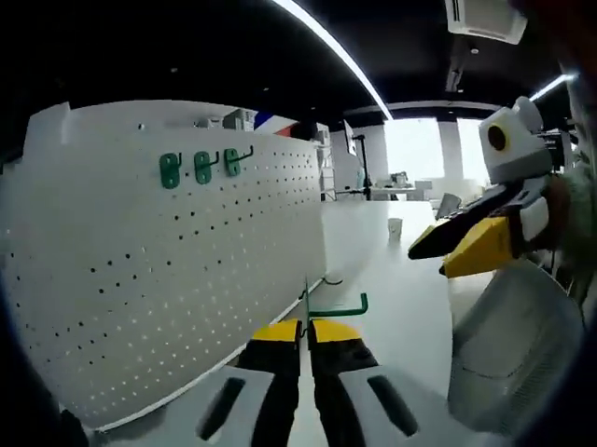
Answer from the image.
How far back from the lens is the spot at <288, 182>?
39.9 cm

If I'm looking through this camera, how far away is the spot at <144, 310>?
16.9 cm

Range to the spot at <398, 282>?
46.8 cm

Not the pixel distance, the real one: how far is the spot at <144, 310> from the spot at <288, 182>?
34.4 cm

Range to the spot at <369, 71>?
242.4 cm

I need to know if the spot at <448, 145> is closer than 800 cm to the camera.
yes

